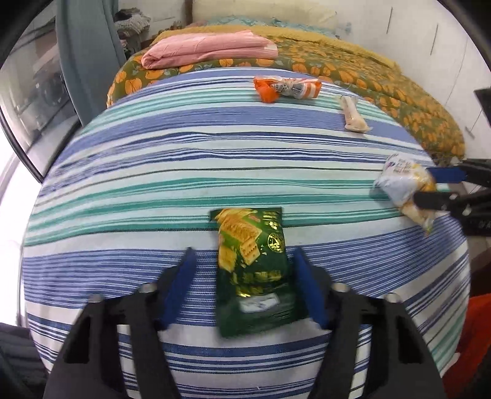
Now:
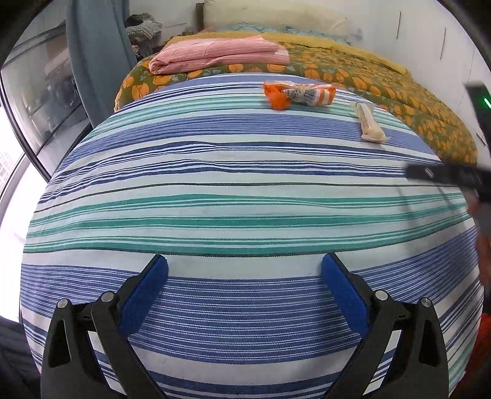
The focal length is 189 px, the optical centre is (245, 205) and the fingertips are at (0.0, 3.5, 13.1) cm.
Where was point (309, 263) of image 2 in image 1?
[299, 234]
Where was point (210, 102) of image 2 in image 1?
[203, 96]
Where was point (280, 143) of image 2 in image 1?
[269, 132]
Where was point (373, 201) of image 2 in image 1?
[355, 183]
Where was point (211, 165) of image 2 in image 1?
[208, 153]
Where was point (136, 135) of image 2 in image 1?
[134, 127]
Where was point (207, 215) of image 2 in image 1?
[207, 195]
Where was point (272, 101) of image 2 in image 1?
[262, 94]
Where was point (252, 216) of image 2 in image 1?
[247, 195]
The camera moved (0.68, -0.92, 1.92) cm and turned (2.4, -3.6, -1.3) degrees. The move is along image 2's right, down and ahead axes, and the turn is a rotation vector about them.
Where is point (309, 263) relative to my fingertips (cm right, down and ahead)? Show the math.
Same point in image 1: (299, 234)
Lens distortion: too large to triangulate
Depth by eye ≈ 11.2 cm
Right of the camera ≈ 4.2 cm
Down from the camera ≈ 3.7 cm
Offset = (right, down, depth) - fingertips = (4.2, 3.7, 11.2) - (0.0, 3.5, 13.1) = (4.2, 0.2, -1.9) cm
Would the fingertips close on that exact spot? maybe
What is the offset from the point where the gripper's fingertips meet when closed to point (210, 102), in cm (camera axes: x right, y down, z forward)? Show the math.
Same point in image 1: (203, 96)
Lens distortion: too large to triangulate
Depth by eye ≈ 24.6 cm
Right of the camera ≈ -5.2 cm
Down from the camera ≈ -15.2 cm
Offset = (right, down, depth) - fingertips = (-5.2, -15.2, 24.6) - (0.0, 3.5, 13.1) = (-5.2, -18.7, 11.5) cm
Would the fingertips close on that exact spot? no
